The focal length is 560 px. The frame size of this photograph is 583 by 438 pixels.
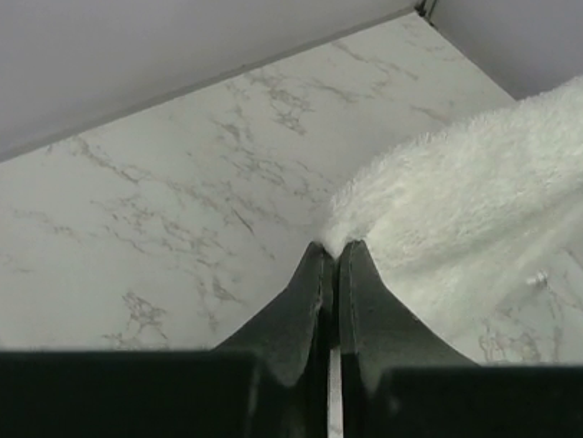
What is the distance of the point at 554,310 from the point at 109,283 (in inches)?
20.64

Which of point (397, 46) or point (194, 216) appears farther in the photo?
point (397, 46)

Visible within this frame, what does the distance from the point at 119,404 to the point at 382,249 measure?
13.3 cm

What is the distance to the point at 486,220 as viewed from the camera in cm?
17.9

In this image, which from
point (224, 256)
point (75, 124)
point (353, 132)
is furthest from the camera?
point (353, 132)

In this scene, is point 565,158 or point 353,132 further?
point 353,132

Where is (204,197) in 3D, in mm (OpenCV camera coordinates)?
(-103, -27, 688)

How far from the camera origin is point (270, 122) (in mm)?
773

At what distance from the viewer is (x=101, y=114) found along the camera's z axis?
0.725 meters

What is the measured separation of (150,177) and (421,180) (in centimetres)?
56.2

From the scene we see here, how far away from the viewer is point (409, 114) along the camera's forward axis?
0.830 metres

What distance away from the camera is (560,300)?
69.2 cm

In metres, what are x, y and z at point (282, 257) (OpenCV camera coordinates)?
(-0.010, 0.044, 0.661)

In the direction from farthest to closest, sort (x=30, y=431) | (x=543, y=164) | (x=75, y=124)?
(x=75, y=124) → (x=543, y=164) → (x=30, y=431)

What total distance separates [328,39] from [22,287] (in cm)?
57.1

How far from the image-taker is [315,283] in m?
0.108

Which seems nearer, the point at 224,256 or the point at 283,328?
the point at 283,328

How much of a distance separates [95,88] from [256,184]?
0.226m

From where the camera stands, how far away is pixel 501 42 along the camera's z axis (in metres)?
0.937

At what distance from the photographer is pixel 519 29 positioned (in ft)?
2.951

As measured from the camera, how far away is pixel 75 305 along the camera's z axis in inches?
23.33

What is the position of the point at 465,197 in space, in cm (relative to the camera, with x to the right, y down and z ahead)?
(5.5, -0.7, 17.5)

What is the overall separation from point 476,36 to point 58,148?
714 mm
